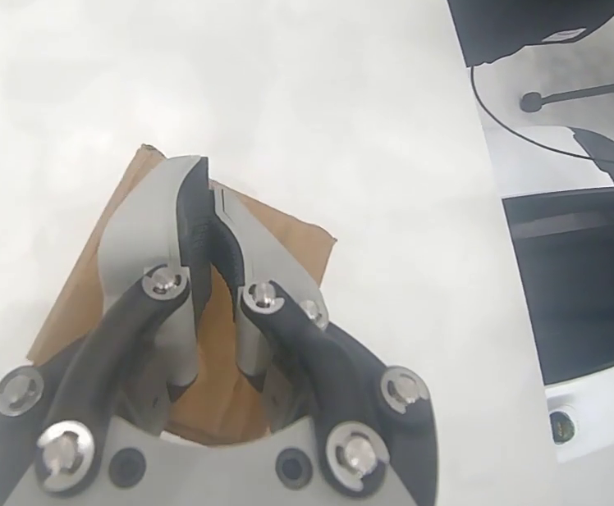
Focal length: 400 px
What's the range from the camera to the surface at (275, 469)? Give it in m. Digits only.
0.065
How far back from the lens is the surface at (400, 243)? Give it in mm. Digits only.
265
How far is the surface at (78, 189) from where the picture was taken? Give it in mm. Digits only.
188
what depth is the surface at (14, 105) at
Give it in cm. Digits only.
17.6
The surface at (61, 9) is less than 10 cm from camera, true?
No.
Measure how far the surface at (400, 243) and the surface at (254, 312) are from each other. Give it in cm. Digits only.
19.2
